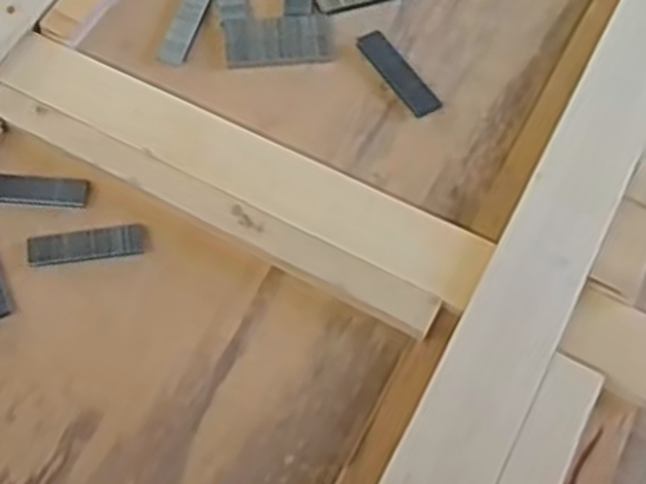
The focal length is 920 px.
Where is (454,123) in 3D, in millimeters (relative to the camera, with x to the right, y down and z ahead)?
(119, -113, 904)

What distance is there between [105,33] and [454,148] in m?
0.362

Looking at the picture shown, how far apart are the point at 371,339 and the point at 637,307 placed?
0.693ft

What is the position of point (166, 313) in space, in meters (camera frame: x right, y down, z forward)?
(-0.135, 0.062, 0.787)

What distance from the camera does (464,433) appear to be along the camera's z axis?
737 mm

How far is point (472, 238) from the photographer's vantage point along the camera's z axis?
0.824 m

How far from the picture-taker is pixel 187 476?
0.729 m

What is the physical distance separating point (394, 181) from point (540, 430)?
0.821 feet

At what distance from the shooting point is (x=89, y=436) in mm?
735

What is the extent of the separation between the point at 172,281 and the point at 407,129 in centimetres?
27.0

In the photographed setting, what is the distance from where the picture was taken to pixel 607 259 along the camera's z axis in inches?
32.15

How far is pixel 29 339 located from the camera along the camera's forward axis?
0.760m

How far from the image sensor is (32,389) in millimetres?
744

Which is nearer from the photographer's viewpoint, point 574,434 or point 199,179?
point 574,434

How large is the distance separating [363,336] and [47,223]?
0.959 ft

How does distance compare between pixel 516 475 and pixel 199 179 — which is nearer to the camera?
pixel 516 475

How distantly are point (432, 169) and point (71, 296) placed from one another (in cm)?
35.0

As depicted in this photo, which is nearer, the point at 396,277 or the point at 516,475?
the point at 516,475

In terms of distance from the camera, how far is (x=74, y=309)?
2.548 feet

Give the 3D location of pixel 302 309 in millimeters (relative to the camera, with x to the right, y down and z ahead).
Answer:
(-20, 57, 803)

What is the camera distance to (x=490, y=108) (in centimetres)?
91.6
